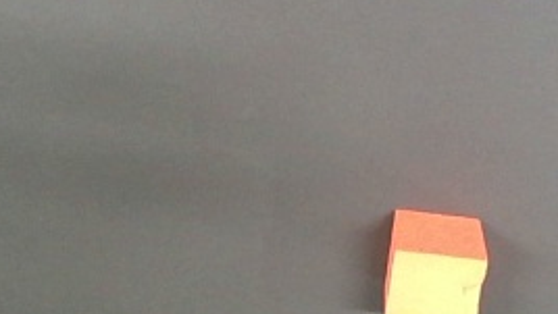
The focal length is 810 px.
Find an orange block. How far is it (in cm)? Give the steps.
Location: (436, 258)
Edge pixels: (387, 270), (482, 281)
Span in the image = √((482 - 387)² + (281 - 270)²) = 96 px
True span ≈ 6.2 cm
Distance = focal length · true span / span in the image = 810 · 6.2 / 96 = 52.3 cm
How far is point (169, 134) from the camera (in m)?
0.564
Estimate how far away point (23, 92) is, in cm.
56.0
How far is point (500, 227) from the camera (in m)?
0.571
